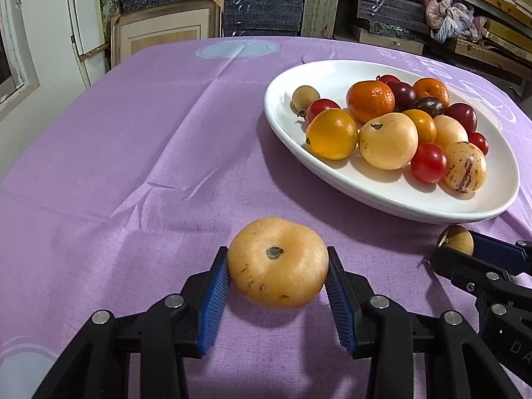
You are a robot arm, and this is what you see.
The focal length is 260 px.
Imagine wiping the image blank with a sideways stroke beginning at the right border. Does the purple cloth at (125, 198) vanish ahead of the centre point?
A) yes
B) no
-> B
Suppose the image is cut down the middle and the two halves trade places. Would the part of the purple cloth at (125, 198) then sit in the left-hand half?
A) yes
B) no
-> B
